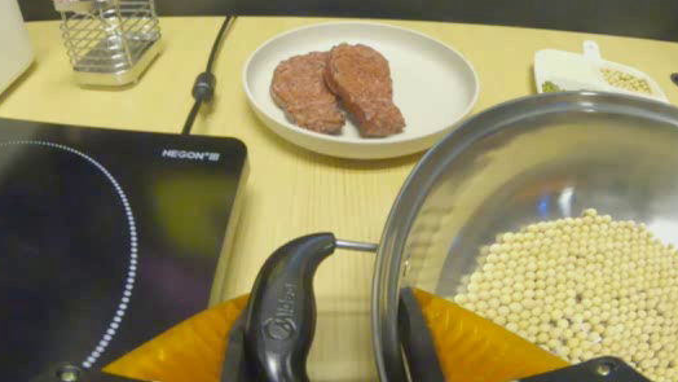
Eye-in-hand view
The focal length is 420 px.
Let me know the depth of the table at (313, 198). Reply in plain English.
Its depth is about 29.5 centimeters.
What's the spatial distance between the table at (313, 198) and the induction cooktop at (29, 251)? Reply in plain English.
Around 19.2 centimeters.
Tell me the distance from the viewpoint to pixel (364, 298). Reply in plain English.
Looks like 24.4 centimeters.
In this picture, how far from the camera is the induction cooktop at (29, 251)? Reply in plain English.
Somewhere near 17.5 centimeters.
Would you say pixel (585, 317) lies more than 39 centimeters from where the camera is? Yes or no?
no
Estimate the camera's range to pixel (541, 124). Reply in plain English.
The depth is 21.4 centimeters.
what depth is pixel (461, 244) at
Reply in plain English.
21.4 centimeters.
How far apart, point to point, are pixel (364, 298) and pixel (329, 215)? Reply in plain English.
It comes to 7.2 centimeters.
